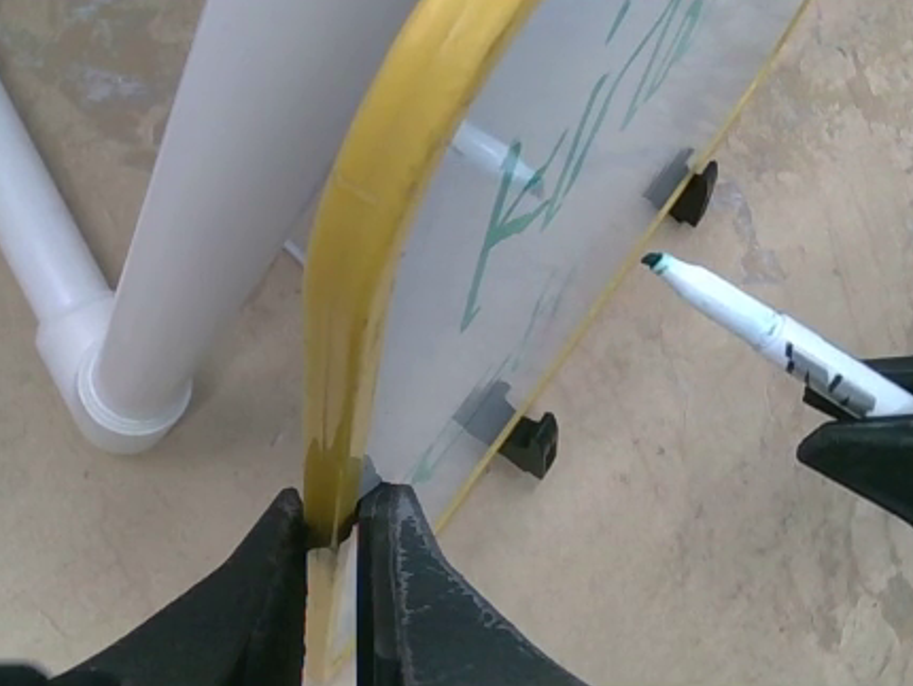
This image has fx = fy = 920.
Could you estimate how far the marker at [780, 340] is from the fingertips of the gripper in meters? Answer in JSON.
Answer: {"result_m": 0.10}
